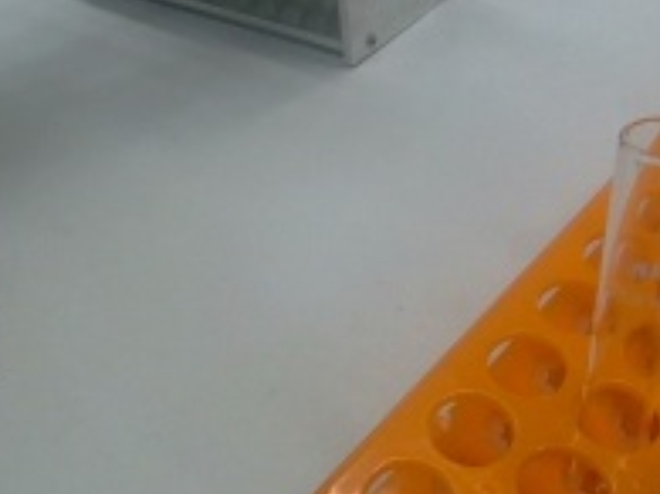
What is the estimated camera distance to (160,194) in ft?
1.050

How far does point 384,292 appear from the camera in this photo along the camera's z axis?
264 mm

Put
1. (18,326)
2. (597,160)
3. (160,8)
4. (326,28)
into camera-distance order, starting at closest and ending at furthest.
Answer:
1. (18,326)
2. (597,160)
3. (326,28)
4. (160,8)

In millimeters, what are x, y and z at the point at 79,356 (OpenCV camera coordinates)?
(-89, 39, 258)

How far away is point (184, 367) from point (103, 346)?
3.4cm

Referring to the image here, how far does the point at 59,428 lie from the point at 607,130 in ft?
0.806

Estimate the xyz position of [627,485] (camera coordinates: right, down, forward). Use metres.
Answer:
(0.059, 0.048, 0.151)

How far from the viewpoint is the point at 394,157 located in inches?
12.58

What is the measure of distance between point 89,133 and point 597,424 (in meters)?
0.286

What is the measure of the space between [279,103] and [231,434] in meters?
0.186

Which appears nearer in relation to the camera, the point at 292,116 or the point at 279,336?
the point at 279,336

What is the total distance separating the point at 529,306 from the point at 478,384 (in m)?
0.028

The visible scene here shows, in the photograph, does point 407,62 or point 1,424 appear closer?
point 1,424

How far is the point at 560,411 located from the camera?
6.57 inches

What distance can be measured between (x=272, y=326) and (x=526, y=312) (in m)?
0.100

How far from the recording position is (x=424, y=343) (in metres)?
0.245

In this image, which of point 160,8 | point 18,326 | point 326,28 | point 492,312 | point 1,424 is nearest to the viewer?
point 492,312

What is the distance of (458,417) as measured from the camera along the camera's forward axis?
0.172 m

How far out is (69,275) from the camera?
0.945 ft

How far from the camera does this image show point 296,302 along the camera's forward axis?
26.5cm

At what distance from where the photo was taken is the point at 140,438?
0.230 meters

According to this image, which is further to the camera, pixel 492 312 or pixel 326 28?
pixel 326 28

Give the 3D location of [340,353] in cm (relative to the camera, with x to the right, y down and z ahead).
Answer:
(0.3, 3.5, 24.6)
